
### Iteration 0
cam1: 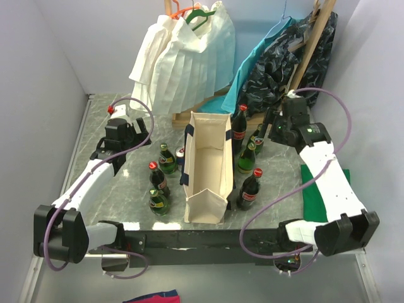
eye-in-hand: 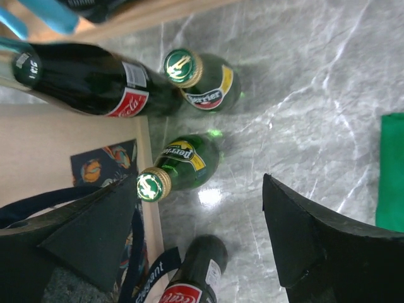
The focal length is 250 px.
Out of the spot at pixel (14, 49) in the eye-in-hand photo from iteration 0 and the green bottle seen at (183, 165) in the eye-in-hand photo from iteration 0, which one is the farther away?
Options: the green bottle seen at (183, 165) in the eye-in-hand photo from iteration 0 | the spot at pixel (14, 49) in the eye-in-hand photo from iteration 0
the green bottle seen at (183, 165) in the eye-in-hand photo from iteration 0
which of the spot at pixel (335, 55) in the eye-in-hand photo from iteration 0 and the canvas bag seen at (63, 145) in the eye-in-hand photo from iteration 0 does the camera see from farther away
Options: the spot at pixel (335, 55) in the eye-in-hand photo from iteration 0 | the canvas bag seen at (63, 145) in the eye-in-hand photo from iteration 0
the spot at pixel (335, 55) in the eye-in-hand photo from iteration 0

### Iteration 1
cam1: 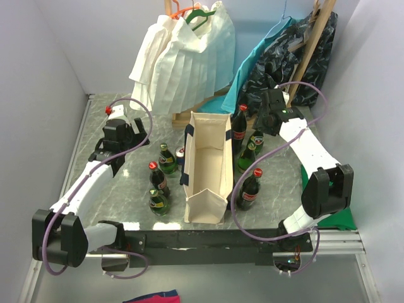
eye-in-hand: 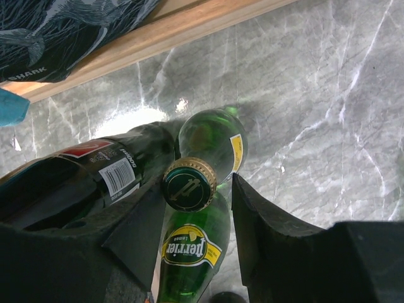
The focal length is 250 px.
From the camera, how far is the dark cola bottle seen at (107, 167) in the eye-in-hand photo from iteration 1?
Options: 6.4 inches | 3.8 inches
6.4 inches
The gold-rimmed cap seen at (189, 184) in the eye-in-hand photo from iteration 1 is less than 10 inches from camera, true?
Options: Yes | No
Yes
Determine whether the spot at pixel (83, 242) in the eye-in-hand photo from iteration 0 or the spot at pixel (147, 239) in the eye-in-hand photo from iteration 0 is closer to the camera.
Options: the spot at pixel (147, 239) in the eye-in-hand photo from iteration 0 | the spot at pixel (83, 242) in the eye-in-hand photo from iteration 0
the spot at pixel (83, 242) in the eye-in-hand photo from iteration 0
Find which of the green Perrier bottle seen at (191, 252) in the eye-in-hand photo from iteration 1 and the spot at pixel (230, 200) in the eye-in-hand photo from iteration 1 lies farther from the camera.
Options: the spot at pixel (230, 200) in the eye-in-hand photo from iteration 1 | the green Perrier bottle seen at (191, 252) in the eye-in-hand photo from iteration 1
the spot at pixel (230, 200) in the eye-in-hand photo from iteration 1
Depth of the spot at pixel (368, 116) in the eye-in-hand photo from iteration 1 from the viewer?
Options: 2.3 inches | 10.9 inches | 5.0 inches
10.9 inches
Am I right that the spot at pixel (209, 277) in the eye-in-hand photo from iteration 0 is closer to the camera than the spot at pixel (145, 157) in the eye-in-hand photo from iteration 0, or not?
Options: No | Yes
Yes
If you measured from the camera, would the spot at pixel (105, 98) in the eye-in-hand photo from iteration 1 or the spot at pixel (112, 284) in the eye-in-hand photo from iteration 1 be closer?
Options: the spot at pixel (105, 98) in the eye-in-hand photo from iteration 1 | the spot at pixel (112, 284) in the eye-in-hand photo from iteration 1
the spot at pixel (112, 284) in the eye-in-hand photo from iteration 1
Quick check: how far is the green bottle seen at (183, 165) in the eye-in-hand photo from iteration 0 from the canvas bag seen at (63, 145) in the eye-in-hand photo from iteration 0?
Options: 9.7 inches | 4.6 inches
4.6 inches
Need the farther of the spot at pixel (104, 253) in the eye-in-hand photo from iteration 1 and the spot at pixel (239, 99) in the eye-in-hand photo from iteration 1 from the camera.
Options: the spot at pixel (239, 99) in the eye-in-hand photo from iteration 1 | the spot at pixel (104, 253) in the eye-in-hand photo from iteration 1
the spot at pixel (239, 99) in the eye-in-hand photo from iteration 1
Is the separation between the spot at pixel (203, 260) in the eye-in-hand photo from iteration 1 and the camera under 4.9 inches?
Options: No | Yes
No
